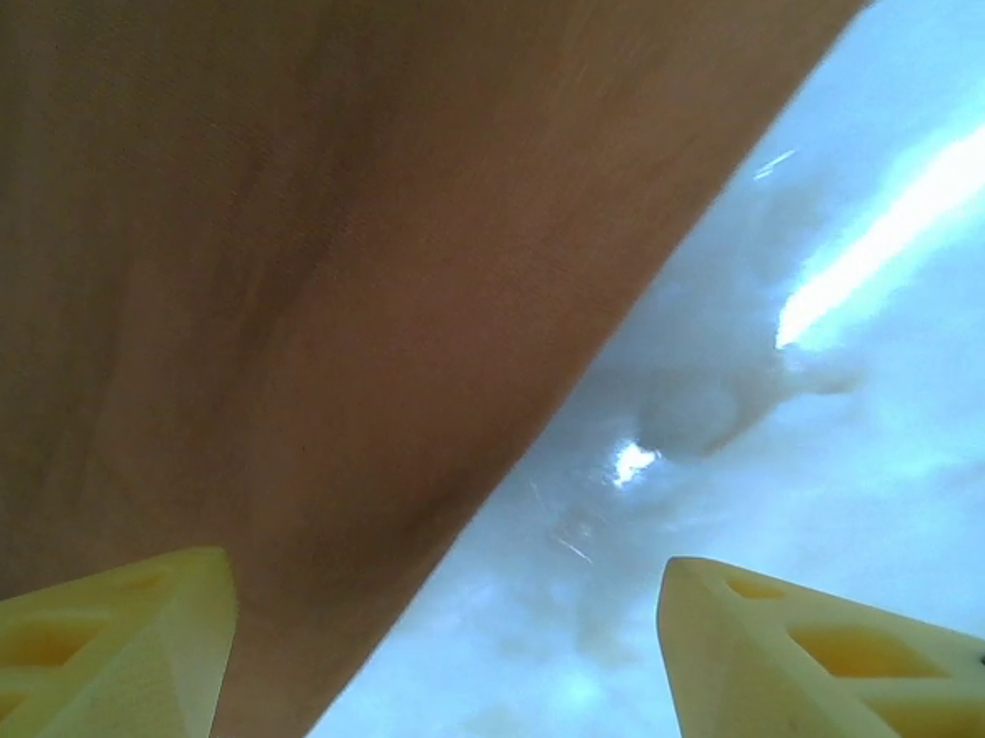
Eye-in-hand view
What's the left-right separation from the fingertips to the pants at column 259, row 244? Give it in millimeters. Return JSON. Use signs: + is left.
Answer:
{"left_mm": 33}
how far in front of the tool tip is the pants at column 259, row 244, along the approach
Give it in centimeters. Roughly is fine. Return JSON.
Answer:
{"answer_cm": 4}
